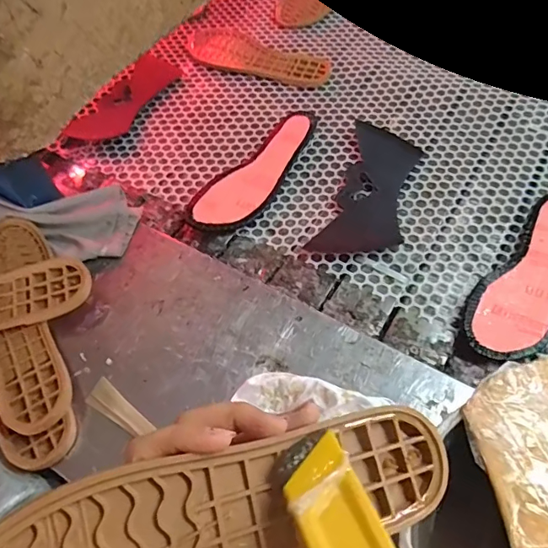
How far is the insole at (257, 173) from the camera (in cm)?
58.8
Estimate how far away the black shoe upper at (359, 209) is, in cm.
56.6
